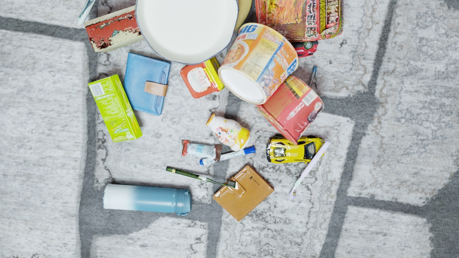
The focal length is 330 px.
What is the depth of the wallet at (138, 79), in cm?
78.1
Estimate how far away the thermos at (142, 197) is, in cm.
84.5
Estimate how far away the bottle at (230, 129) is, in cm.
79.9
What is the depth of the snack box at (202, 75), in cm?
75.6
